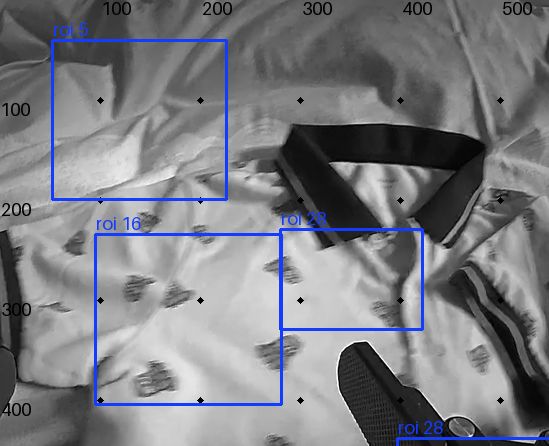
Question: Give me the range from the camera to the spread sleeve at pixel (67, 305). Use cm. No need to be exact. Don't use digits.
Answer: twenty centimetres

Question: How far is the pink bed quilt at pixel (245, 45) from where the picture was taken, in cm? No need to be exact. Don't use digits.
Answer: thirty-nine centimetres

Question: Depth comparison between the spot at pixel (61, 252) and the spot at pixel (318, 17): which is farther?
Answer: the spot at pixel (318, 17)

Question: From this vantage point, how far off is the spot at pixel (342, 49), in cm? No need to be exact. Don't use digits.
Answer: thirty-seven centimetres

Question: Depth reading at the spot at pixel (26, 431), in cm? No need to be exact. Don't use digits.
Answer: fourteen centimetres

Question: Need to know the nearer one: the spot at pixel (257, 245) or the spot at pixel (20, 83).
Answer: the spot at pixel (257, 245)

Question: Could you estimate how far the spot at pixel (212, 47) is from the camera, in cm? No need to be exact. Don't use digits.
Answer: forty centimetres

